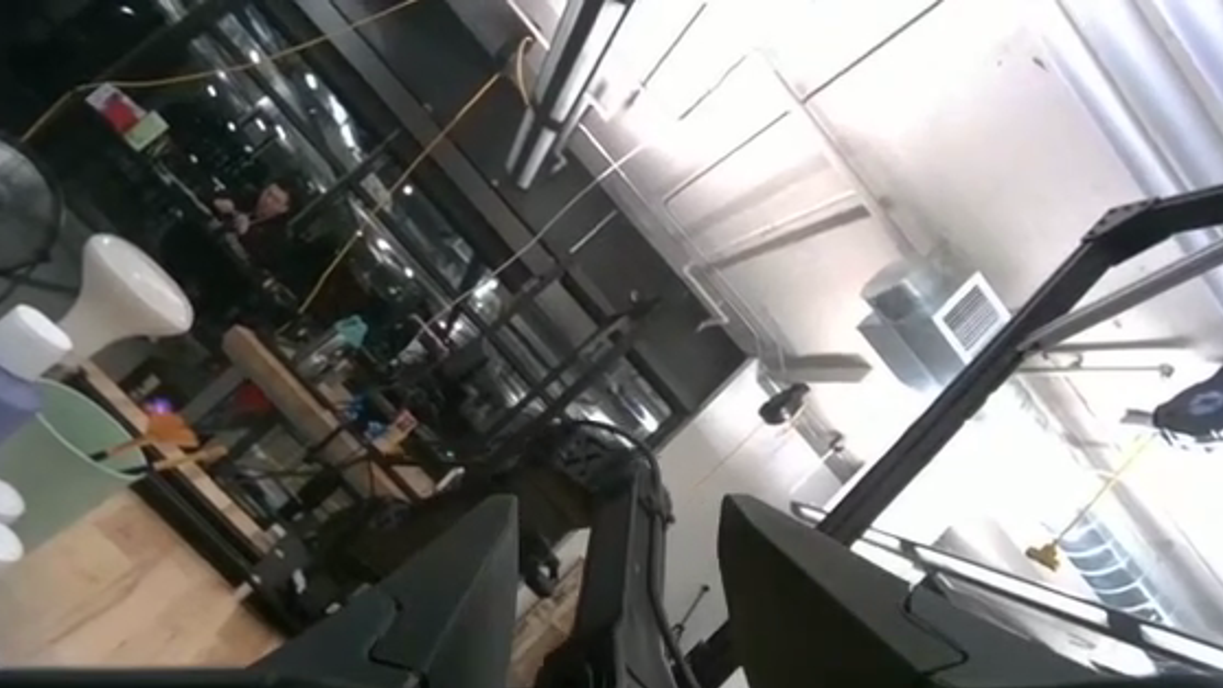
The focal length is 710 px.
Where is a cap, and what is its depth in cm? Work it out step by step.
Pixel: (27, 342)
Edges: (1, 366), (48, 320)
Apparent size = √((48 - 1)² + (366 - 320)²) = 66 px
True size ≈ 2.7 cm
Distance = focal length · true size / apparent size = 710 · 2.7 / 66 = 29.0 cm
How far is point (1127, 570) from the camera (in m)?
2.782
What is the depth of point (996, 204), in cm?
247.0
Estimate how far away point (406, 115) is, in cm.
442.7
